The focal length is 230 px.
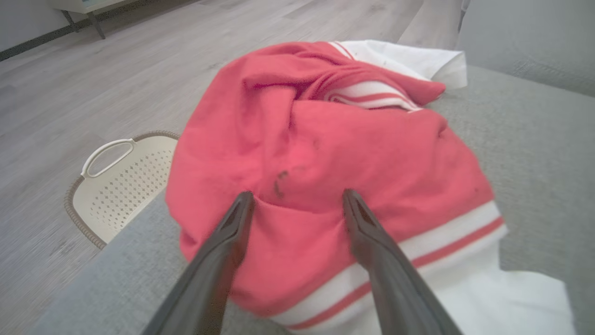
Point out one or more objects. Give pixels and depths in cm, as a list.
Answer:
- cream perforated basket (121, 181): 49.3 cm
- white sleeve (502, 298): 8.3 cm
- red-and-white striped cuff (441, 237): 8.6 cm
- garment (326, 153): 9.8 cm
- wooden floor (69, 83): 94.1 cm

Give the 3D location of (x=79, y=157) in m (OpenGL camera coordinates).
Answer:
(-0.664, 0.062, -0.669)

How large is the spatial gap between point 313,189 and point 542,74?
46.3cm

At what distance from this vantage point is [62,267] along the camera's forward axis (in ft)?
1.53

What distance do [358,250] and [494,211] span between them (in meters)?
0.06

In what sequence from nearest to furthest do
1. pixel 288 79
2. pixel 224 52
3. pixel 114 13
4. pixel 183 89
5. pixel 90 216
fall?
pixel 288 79
pixel 90 216
pixel 183 89
pixel 224 52
pixel 114 13

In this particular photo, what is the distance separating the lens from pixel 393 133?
3.87 inches

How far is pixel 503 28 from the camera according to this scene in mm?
432

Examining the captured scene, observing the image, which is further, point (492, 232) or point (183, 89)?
point (183, 89)

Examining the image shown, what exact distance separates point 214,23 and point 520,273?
66.18 inches

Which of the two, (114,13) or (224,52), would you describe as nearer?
(224,52)

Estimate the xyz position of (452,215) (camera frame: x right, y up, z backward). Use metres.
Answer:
(0.060, -0.015, -0.087)

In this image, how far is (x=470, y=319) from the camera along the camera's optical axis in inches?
3.07

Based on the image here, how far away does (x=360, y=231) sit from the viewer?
3.14 inches

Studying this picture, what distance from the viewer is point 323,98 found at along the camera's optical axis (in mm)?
134

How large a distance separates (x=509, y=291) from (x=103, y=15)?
2.31m

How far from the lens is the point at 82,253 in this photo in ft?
1.59

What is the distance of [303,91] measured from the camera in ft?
0.44
